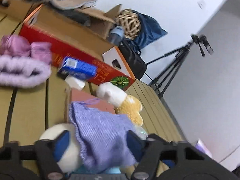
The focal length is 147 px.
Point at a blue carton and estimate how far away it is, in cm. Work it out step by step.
Position in the image: (78, 68)
Opposite edges: (60, 65), (94, 76)
Apparent span = sqrt((94 - 60)**2 + (76 - 65)**2) = 36 px
Real span ~ 7.7 cm
Depth = focal length * real span / apparent span = 147 * 7.7 / 36 = 31.4 cm
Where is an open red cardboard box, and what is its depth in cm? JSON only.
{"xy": [79, 52], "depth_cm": 31.4}
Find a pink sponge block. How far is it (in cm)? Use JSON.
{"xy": [87, 97], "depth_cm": 27.4}
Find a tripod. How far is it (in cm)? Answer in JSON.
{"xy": [178, 60], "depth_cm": 105.7}
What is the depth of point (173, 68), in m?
1.15
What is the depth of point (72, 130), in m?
0.16
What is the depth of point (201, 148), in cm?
42.0
